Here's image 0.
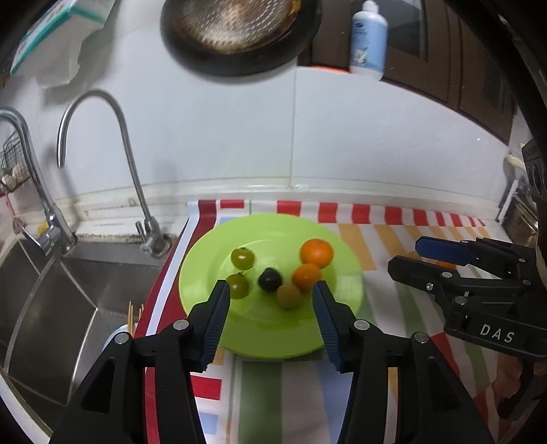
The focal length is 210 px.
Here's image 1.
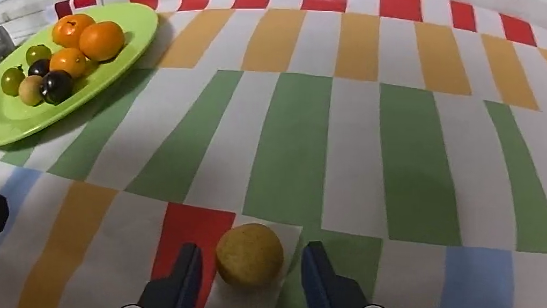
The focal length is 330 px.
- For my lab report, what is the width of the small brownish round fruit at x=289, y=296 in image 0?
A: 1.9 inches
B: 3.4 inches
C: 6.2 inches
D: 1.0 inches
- D
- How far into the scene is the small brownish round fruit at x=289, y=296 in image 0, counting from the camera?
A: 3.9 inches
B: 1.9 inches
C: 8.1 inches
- C
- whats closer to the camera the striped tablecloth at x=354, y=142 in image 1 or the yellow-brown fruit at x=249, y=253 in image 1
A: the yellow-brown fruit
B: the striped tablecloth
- A
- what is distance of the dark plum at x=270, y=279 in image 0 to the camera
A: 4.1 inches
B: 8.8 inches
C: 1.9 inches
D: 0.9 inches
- B
